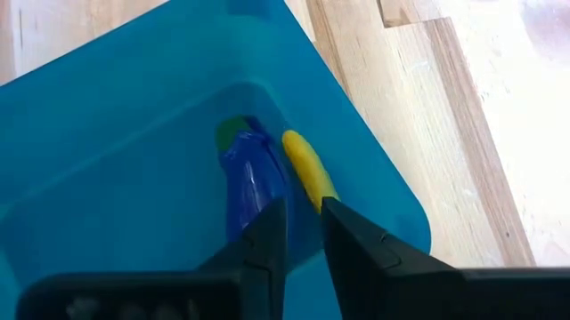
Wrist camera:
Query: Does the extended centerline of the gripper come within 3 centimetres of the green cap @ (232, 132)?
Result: No
